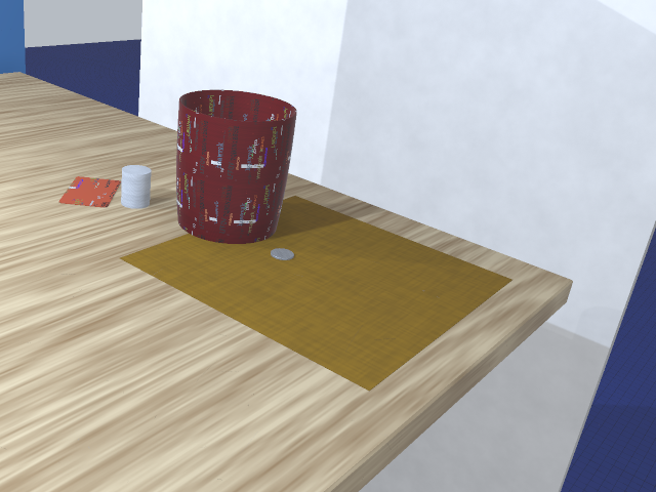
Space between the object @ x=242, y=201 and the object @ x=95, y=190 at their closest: 8.0cm
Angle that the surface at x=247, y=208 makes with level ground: 86°
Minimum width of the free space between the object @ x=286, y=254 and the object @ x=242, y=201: 2.4cm
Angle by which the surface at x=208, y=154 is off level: 89°
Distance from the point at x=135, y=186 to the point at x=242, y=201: 14.0cm
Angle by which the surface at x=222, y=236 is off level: 83°
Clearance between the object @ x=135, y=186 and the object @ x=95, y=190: 1.2cm
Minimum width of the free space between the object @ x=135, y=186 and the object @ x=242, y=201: 3.6cm
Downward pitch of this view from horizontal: 24°
